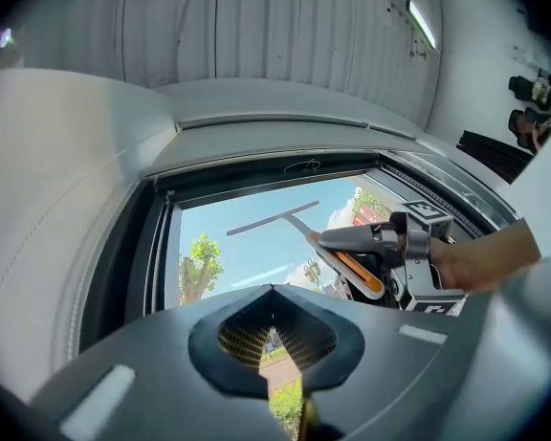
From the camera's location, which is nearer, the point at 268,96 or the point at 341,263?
the point at 341,263

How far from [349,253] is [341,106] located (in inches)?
60.06

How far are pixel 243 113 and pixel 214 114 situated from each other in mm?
181

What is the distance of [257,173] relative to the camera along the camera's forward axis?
13.02 inches

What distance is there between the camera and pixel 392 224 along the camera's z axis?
15.9 centimetres

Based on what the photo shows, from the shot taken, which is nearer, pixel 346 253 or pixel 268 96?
pixel 346 253

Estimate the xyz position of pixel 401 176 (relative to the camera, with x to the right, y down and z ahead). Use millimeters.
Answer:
(488, -166, 442)

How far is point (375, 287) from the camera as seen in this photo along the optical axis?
5.39 inches

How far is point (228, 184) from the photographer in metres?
0.31

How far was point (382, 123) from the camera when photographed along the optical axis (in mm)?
1320

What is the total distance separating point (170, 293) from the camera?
16.4 centimetres

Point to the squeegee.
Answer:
(275,217)

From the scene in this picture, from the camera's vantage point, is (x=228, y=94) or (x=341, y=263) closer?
(x=341, y=263)

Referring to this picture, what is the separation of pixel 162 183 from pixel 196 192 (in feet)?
0.28

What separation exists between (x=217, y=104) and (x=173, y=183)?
2.588ft

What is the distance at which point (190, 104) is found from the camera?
64.7 centimetres

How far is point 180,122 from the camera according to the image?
64.6 centimetres

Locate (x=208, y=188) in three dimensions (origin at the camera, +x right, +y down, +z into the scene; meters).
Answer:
(-0.146, -0.068, 0.291)
